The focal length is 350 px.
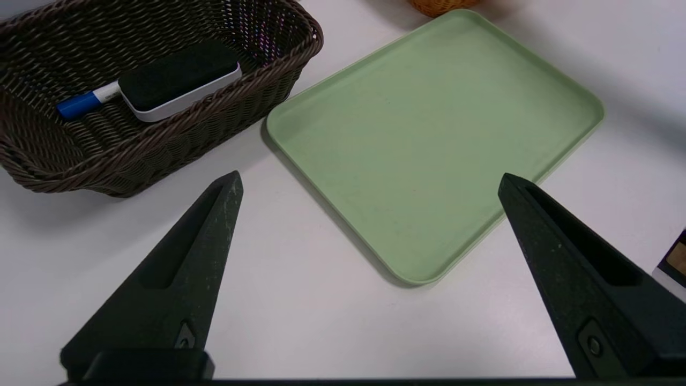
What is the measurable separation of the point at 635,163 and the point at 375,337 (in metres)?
0.388

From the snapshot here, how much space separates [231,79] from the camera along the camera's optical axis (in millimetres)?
404

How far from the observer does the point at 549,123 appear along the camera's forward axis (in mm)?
443

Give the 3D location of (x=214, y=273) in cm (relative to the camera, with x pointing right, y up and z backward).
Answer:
(-3.6, -2.2, -9.8)

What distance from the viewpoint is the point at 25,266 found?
1.077 ft

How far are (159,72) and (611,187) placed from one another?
537 millimetres

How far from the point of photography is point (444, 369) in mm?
305

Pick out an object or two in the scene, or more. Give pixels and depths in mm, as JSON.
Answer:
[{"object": "blue-capped marker", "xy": [85, 101], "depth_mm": 378}, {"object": "whiteboard eraser", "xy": [179, 78], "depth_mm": 380}]

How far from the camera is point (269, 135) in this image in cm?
40.3

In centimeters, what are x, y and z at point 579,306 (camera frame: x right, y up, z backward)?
(5.7, -2.7, -8.2)

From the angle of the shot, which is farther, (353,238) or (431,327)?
(353,238)

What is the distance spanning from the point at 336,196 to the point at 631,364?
319mm

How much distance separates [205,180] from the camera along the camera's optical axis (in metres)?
0.383

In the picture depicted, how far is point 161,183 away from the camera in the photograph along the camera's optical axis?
0.377 meters

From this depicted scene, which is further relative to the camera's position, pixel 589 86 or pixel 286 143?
pixel 589 86

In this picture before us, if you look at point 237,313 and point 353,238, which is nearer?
point 237,313

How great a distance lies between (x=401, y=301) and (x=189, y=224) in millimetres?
273

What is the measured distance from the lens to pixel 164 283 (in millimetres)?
76
